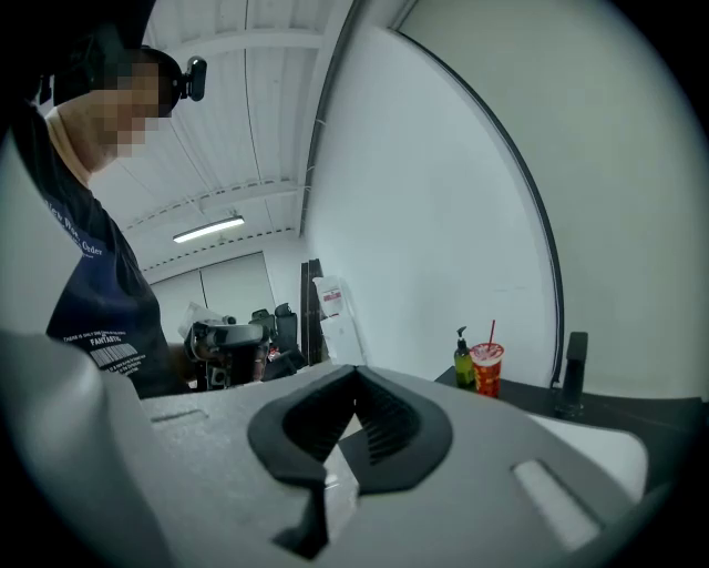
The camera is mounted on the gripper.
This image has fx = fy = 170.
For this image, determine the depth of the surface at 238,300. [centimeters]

Looks like 359.0 centimeters.

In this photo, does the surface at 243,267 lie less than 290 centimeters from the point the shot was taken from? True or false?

False.

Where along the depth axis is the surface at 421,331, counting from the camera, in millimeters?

Maybe 821 millimeters.

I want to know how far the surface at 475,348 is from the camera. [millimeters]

The surface at 475,348 sits about 384 millimeters away.

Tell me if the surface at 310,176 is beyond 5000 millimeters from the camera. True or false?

False.

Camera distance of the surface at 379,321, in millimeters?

It's roughly 1256 millimeters from the lens.

